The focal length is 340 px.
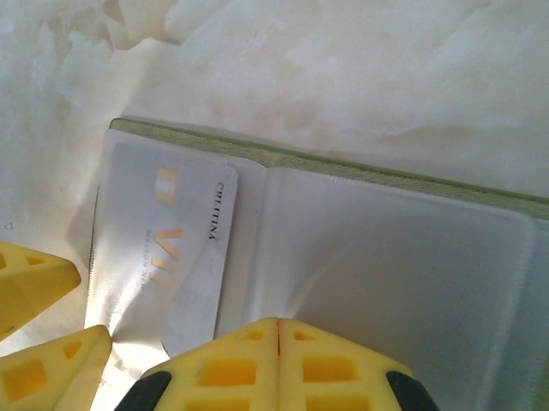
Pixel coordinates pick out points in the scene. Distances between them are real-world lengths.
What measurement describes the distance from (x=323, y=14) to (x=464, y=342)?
9.6cm

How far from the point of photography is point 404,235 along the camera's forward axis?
3.51 inches

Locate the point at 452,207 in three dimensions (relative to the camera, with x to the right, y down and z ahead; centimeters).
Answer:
(4.5, 0.0, 8.5)

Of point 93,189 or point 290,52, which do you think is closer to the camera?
point 290,52

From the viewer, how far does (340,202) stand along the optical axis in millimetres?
95

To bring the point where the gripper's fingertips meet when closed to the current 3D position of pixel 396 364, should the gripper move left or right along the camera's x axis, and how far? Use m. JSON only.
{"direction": "right", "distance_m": 0.024}

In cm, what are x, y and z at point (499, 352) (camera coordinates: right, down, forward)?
(5.4, 3.4, 7.9)

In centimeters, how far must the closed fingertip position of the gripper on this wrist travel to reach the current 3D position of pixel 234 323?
2.2

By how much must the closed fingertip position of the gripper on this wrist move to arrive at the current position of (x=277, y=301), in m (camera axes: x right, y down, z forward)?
(0.000, -0.007, 0.011)

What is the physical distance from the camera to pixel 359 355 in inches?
2.72

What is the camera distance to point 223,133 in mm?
113

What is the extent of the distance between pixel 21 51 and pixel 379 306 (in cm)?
19.5

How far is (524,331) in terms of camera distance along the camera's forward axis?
7.7 cm

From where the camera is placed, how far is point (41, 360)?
10.3 cm

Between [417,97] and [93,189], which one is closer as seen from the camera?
[417,97]

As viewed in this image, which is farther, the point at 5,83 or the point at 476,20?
the point at 5,83

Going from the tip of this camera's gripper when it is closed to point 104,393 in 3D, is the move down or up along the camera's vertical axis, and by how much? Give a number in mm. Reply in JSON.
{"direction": "down", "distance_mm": 44}

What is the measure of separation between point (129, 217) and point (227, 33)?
0.073 meters

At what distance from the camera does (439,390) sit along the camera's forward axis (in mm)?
85

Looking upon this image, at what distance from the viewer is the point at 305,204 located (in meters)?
0.099

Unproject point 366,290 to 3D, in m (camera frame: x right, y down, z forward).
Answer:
(0.025, 0.022, 0.092)

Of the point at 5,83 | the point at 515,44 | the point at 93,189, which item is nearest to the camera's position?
the point at 515,44

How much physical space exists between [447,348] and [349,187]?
0.158ft

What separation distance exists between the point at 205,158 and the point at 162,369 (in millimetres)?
66

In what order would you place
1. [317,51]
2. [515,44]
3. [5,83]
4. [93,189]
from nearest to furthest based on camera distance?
[515,44] < [317,51] < [93,189] < [5,83]

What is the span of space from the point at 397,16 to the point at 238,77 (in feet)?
0.163

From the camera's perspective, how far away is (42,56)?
0.507 ft
